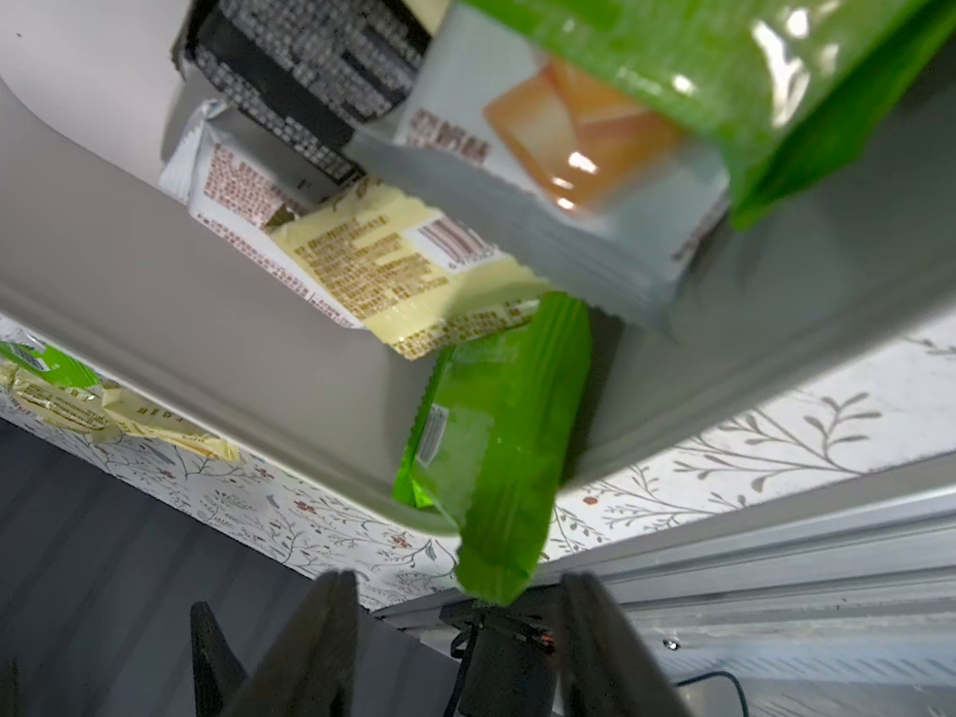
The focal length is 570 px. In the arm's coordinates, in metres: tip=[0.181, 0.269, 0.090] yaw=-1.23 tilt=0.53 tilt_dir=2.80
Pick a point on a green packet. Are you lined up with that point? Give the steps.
Green packet: pixel (483, 462)
Where the gripper would land: (489, 524)
Error right in the picture ≈ -0.004 m
Error up in the picture ≈ 0.004 m
Picture right, in the arm's axes = (cos(yaw), sin(yaw)) = (cos(-1.23), sin(-1.23)) = (0.334, -0.942)
Picture up, in the arm's axes = (-sin(yaw), cos(yaw)) = (0.942, 0.334)
Move = error right * picture right + error up * picture up = -0.004 * (0.334, -0.942) + 0.004 * (0.942, 0.334) = (0.002, 0.005) m
Goal = tip + move = (0.181, 0.269) + (0.002, 0.005) = (0.183, 0.274) m
Length of the move = sqrt(0.002^2 + 0.005^2) = 0.005 m
Lined up (within 0.02 m)? 0.005 < 0.02, so yes
